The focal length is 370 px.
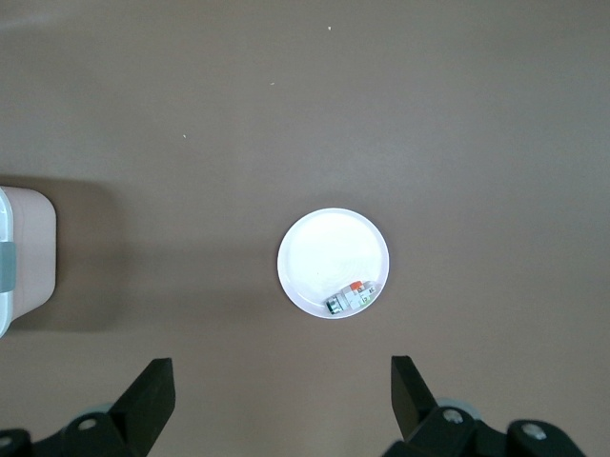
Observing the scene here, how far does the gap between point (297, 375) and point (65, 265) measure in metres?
0.44

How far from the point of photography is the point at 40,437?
63.6 cm

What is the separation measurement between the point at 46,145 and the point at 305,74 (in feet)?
1.45

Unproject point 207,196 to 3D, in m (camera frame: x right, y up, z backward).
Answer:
(-0.166, 0.056, -0.612)

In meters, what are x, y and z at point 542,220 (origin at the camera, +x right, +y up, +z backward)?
(0.401, 0.016, -0.623)

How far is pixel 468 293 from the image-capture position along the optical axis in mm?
631

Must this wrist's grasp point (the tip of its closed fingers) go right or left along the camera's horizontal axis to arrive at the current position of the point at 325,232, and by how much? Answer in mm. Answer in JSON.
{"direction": "right", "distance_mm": 41}

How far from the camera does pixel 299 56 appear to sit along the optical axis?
59.5cm

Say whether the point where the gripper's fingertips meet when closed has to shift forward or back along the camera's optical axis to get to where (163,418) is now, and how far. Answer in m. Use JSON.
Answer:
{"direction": "back", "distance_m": 0.027}

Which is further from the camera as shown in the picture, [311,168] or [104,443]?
[311,168]

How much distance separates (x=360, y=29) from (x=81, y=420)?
2.090ft

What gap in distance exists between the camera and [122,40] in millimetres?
590

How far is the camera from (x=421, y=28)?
594 millimetres

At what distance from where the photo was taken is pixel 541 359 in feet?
2.11

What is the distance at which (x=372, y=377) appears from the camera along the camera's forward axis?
641mm

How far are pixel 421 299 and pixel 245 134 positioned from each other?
407 millimetres

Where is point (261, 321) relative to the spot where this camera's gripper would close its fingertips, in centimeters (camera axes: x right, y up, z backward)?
(-6.7, -9.6, -46.6)

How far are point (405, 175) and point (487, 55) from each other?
0.24 m

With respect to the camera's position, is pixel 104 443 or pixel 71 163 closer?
pixel 104 443

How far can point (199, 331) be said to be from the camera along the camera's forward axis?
24.80 inches

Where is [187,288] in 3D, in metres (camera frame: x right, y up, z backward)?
(-0.203, -0.100, -0.624)

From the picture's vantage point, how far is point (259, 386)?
639mm

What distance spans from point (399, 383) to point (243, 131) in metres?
0.54

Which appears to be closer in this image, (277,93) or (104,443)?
(104,443)

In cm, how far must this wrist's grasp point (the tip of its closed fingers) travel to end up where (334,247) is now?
46.1
